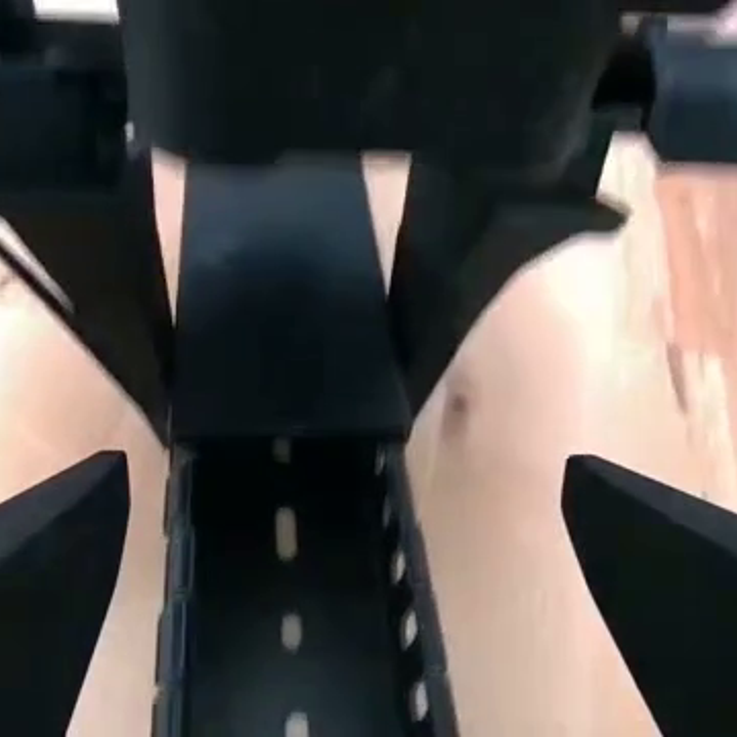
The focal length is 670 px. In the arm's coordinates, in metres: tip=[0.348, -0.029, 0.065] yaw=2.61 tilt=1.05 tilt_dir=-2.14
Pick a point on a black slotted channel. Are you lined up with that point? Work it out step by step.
Black slotted channel: pixel (289, 553)
Where the gripper would land if it went straight down: (330, 582)
Gap right in the picture ≈ -0.009 m
Gap up in the picture ≈ 0.005 m
Picture right, in the arm's axes = (cos(yaw), sin(yaw)) = (cos(2.61), sin(2.61)) = (-0.862, 0.507)
Picture up, in the arm's axes = (-sin(yaw), cos(yaw)) = (-0.507, -0.862)
Move = gap right × picture right + gap up × picture up = -0.009 × (-0.862, 0.507) + 0.005 × (-0.507, -0.862) = (0.005, -0.009) m
New position = tip + move = (0.348, -0.029) + (0.005, -0.009) = (0.353, -0.038) m
Distance to move = √(0.005² + (-0.009)²) = 0.010 m
Lined up (within 0.02 m)? 0.010 < 0.02, so yes
